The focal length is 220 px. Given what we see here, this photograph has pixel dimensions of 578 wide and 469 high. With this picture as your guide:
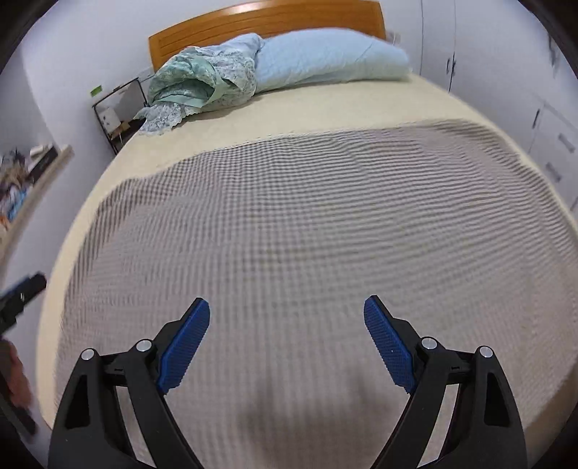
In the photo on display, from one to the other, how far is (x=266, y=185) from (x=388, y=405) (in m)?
0.408

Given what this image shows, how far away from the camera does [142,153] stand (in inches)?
25.95

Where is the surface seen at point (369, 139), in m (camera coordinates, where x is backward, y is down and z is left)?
(-0.490, -0.250, -0.203)

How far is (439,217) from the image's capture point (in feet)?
1.064

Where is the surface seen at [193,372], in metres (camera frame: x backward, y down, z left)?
(-0.224, 0.165, 0.116)

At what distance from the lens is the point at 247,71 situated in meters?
0.703

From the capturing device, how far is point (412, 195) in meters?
0.361

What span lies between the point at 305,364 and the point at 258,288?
11.8cm

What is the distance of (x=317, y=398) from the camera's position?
7.79 inches

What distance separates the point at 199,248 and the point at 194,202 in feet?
0.417

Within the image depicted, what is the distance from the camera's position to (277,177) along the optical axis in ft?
1.410

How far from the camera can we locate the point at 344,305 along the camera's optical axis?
263 millimetres

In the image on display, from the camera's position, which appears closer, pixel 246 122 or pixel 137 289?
pixel 137 289

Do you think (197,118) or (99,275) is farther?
(197,118)

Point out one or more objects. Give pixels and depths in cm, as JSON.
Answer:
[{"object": "dark rack", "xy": [119, 108], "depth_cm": 105.6}]

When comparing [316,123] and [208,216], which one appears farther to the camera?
[316,123]

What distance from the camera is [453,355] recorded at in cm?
6.1

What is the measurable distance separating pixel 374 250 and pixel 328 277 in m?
0.081
